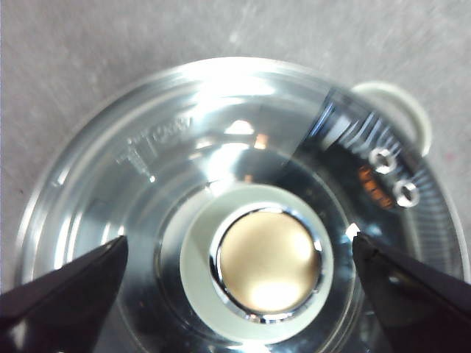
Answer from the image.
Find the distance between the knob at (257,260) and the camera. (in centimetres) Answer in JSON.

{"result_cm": 13}

